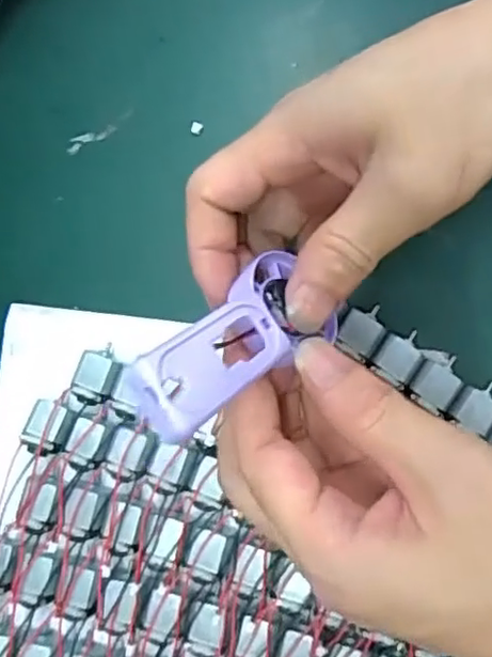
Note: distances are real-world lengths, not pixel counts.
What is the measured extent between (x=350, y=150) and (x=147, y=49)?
172 millimetres

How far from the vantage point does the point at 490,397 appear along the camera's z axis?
11.36 inches

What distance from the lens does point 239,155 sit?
217 mm

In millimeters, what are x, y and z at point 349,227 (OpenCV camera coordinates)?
(33, -34, 209)

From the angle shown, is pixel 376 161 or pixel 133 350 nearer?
pixel 376 161

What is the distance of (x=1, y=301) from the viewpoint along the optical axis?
335 mm

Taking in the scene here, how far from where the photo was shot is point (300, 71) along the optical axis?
1.042ft

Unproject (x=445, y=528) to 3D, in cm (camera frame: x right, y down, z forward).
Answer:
(5.7, 5.5, 19.4)

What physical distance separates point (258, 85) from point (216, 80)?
0.022 meters

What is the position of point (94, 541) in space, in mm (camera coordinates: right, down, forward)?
(-65, 90, 311)

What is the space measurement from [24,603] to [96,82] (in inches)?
9.57

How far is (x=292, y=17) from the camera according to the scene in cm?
32.0

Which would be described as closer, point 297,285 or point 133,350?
point 297,285

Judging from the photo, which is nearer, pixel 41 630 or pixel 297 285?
pixel 297 285

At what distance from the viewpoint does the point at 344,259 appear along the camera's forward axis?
215mm

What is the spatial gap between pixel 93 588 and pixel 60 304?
128 millimetres

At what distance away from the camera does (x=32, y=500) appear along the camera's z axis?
0.316 m

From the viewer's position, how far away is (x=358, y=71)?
0.666 feet

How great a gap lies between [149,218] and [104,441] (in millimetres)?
107

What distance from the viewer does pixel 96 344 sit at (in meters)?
0.326

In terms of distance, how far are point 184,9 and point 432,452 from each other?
0.256 meters
